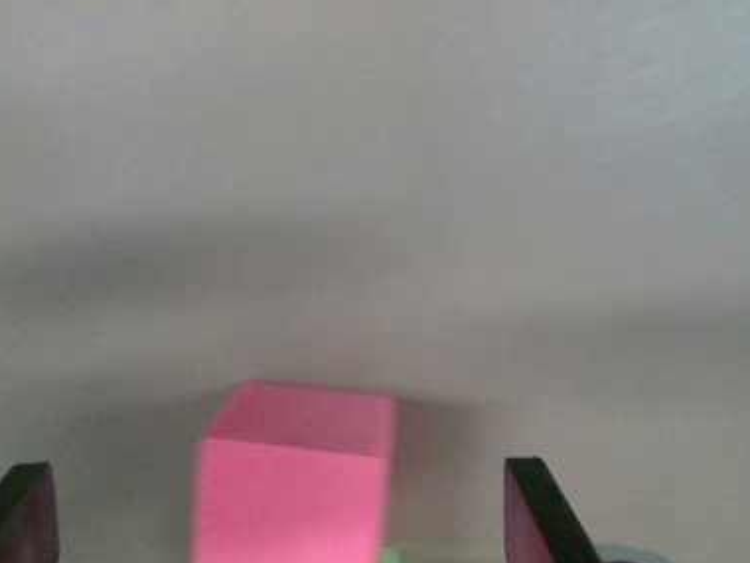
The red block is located 8.7cm from the end effector's fingertips.
